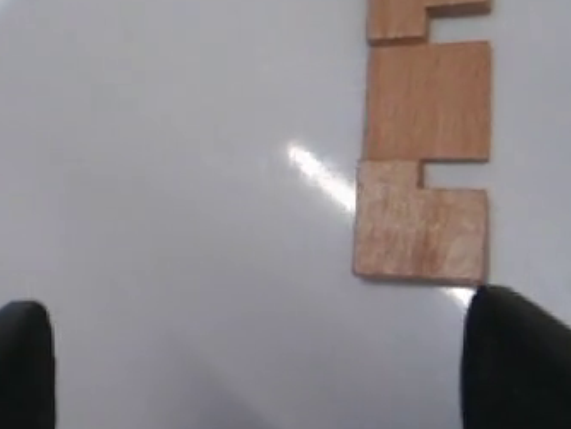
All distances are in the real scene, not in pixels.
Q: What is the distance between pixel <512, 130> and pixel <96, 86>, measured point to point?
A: 100mm
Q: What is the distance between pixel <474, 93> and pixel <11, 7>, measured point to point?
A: 127mm
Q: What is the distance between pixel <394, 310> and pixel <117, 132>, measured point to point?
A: 80mm
